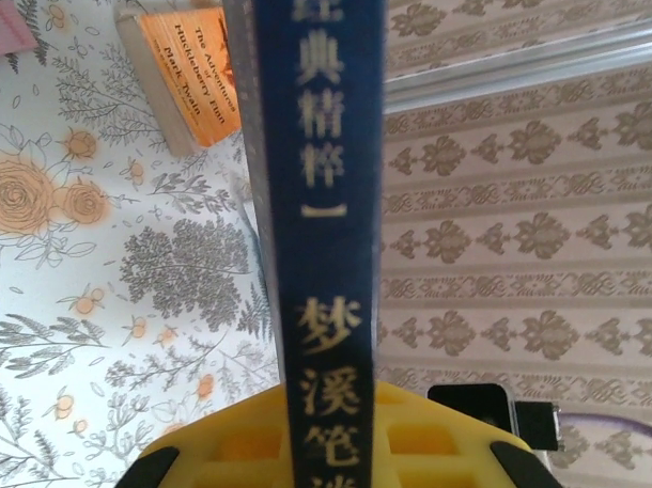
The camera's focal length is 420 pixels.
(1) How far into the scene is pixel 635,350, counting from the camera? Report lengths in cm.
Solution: 53.2 centimeters.
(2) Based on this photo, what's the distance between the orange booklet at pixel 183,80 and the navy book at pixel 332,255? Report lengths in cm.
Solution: 34.0 centimeters.
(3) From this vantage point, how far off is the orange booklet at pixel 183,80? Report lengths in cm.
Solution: 33.3 centimeters.
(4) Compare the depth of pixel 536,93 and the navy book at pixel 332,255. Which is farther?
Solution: Pixel 536,93.
